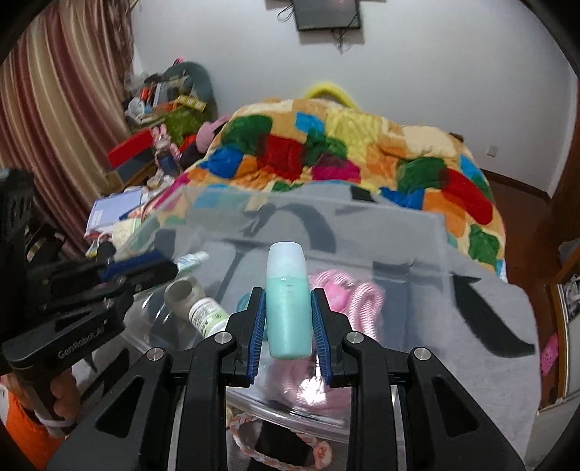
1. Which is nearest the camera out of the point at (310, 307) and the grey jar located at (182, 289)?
The point at (310, 307)
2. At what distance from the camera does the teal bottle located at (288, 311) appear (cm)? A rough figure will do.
11 cm
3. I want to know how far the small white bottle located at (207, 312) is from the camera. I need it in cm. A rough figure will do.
16 cm
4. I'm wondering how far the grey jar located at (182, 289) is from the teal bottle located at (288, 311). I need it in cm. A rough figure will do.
12 cm
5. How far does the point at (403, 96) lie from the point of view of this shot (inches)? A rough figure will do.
43 in
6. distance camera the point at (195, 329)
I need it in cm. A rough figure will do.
18 cm
